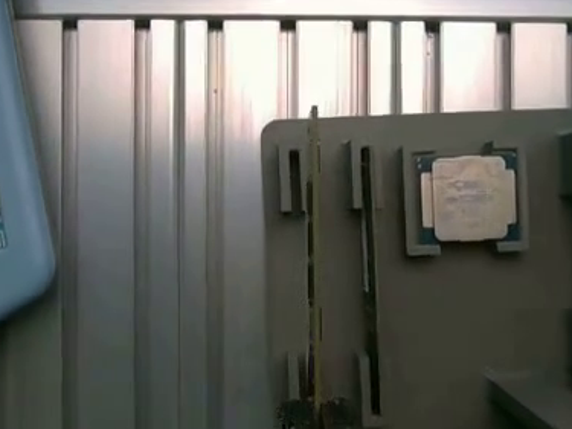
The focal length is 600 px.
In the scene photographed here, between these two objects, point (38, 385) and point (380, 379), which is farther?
point (38, 385)

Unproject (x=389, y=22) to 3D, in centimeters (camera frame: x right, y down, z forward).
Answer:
(5.7, -10.6, 33.3)

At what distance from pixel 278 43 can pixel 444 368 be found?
0.198 meters

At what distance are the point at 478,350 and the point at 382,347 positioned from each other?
0.052m

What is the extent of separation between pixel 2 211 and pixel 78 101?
0.075 metres

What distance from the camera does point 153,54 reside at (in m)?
0.330

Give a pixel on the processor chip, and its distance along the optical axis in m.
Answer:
(470, 199), 0.308 m

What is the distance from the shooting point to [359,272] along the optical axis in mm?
320

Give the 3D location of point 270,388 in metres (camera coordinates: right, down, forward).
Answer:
(-0.008, 0.094, 0.325)

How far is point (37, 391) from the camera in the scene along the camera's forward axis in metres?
0.324

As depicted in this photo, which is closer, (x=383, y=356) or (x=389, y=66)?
(x=383, y=356)

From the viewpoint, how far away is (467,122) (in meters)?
0.324

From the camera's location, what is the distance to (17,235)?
0.291 metres

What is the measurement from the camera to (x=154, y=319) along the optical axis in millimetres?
327

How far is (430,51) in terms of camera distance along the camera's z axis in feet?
1.095

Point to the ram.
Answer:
(313,272)

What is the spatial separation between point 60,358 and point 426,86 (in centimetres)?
24.9

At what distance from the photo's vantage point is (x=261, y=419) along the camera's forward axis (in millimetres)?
326
